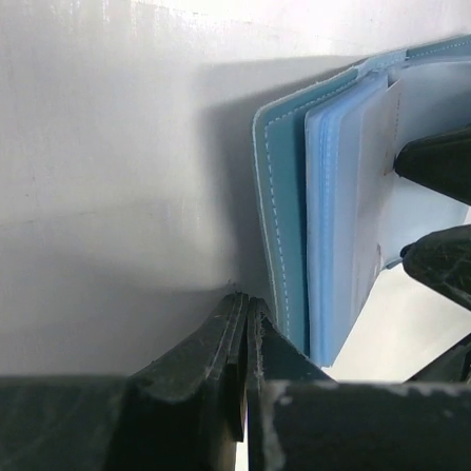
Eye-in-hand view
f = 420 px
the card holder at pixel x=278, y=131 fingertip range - 6.5cm.
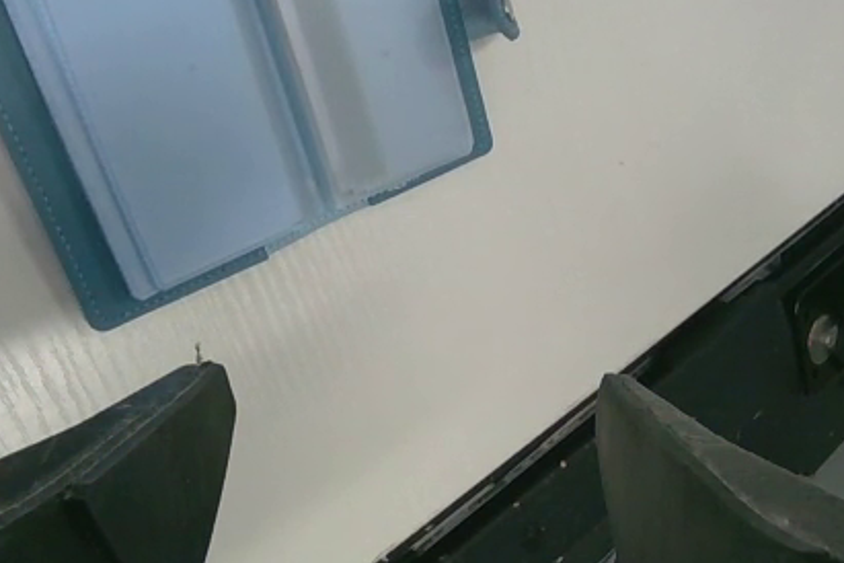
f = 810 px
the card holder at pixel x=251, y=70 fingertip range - 13.9cm.
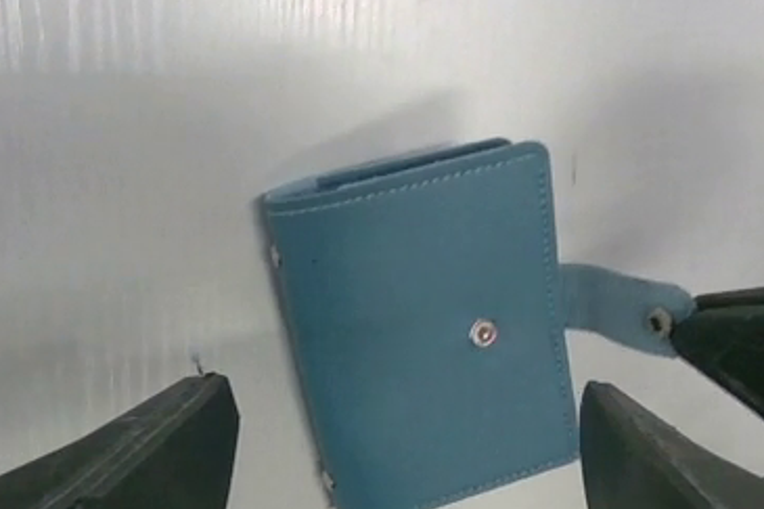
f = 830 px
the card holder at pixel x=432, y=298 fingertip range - 8.2cm.
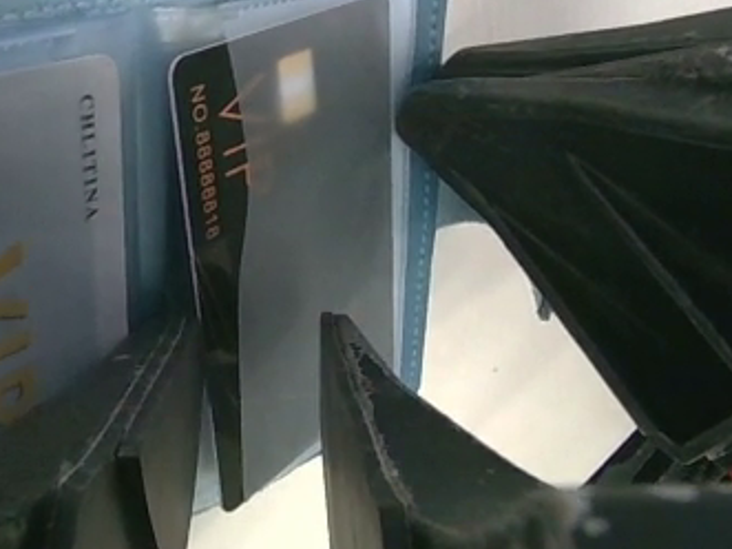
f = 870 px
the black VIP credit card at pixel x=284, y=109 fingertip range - 3.5cm.
